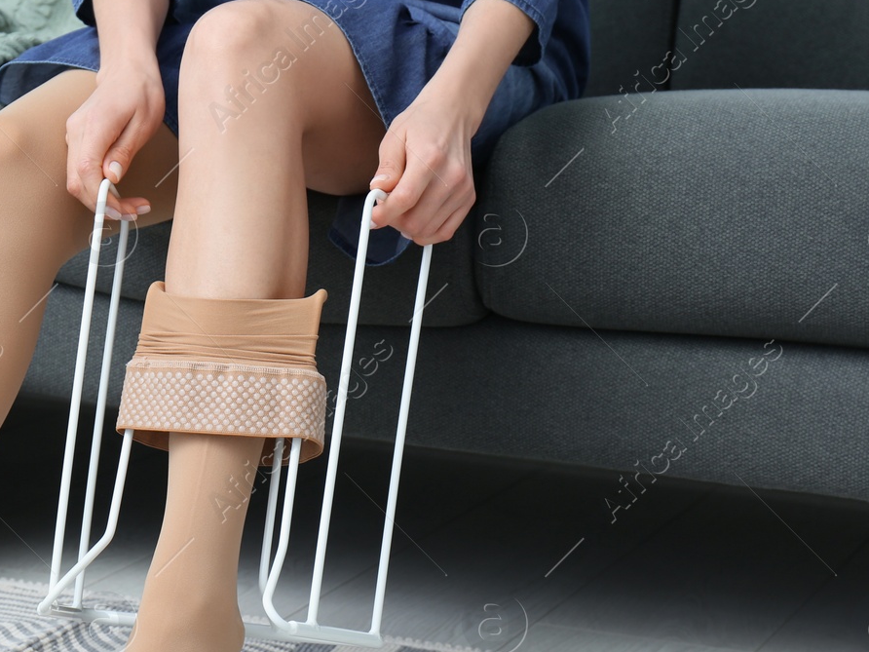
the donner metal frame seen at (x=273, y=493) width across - 0.7 ft.
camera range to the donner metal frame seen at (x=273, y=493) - 4.4 ft.
